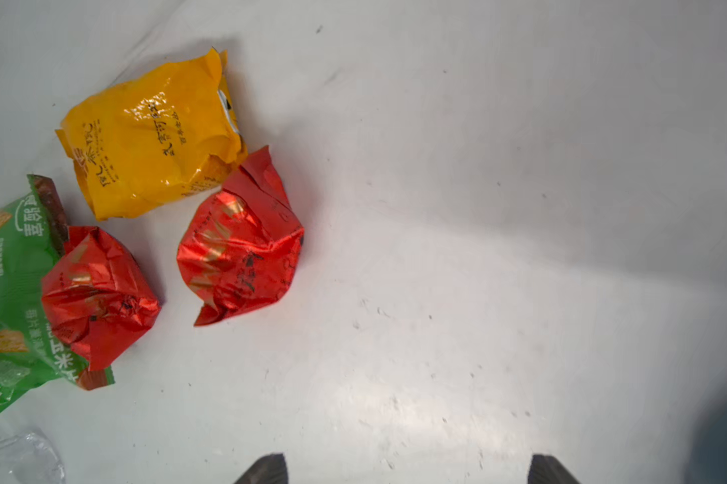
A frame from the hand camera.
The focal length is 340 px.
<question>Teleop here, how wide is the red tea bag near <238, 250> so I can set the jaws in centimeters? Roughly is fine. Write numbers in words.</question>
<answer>six centimetres</answer>
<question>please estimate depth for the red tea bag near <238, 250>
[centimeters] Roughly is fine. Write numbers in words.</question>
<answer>sixteen centimetres</answer>
